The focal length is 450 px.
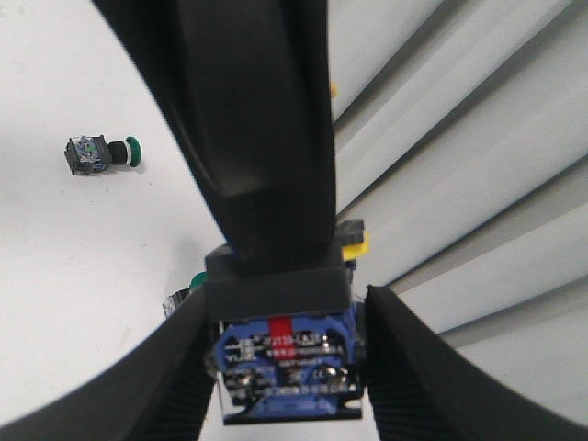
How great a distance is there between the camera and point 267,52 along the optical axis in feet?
0.23

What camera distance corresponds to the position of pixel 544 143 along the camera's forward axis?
1.409 feet

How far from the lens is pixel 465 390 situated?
0.07 metres

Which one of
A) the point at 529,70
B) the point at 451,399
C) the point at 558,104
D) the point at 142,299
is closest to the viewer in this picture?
the point at 451,399

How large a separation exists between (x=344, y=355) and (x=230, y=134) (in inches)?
2.01

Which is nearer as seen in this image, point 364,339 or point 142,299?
point 364,339

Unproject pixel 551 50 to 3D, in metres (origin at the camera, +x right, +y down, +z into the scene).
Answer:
(0.249, -0.152, 0.436)

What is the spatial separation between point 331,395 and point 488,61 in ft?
1.47

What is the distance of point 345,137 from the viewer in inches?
24.54

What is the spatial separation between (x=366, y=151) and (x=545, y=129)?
21.2cm

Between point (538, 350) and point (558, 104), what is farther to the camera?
point (538, 350)

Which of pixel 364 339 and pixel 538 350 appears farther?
pixel 538 350

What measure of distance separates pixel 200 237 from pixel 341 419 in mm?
507

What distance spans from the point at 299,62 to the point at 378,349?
0.171ft

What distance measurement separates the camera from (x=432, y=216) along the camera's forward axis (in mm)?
525

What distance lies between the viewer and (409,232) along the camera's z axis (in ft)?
1.81

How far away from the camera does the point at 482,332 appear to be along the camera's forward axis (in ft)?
1.70

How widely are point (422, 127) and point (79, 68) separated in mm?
453

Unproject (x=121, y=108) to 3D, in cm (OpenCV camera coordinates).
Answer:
(-23.0, -13.7, 61.9)

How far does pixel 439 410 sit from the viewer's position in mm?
66

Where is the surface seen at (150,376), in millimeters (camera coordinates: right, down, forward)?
(-23, 27, 74)

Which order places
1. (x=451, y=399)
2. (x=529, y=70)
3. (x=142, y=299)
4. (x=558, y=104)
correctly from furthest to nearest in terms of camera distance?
(x=142, y=299), (x=529, y=70), (x=558, y=104), (x=451, y=399)

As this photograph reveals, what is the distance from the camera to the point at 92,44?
64.9 centimetres
